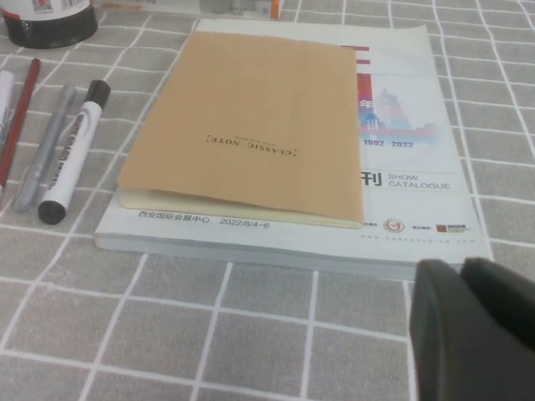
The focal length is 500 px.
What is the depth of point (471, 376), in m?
0.07
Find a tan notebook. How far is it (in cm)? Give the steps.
Pixel: (249, 133)
Endpoints: (147, 118), (358, 136)
Apparent span = √((358 − 147)² + (136 − 118)²) = 212 px
Real span ≈ 14.1 cm
Depth = focal length × real span / apparent span = 500 × 14.1 / 212 = 33.3 cm
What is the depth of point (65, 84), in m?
0.41
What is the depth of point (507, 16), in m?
0.54
